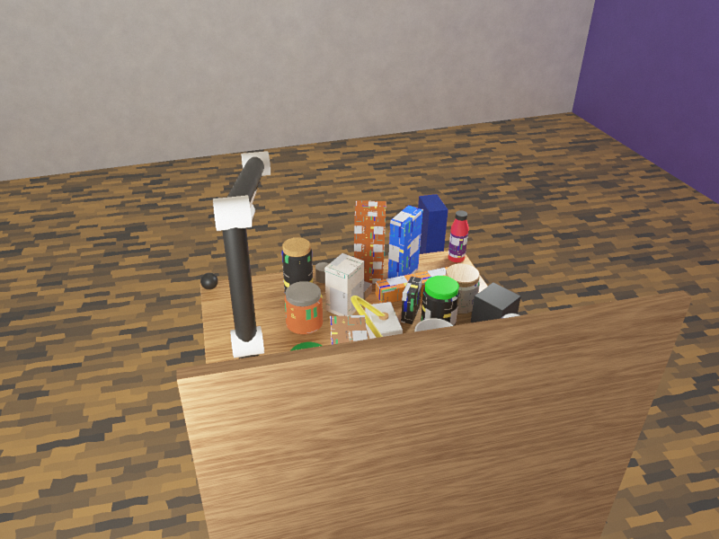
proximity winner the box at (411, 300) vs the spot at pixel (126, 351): the box at (411, 300)
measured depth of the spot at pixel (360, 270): 1.5 m
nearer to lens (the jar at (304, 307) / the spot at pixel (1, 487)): the jar at (304, 307)
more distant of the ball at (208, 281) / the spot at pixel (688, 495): the spot at pixel (688, 495)
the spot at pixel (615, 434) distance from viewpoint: 1.1 m
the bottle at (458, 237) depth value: 1.7 m
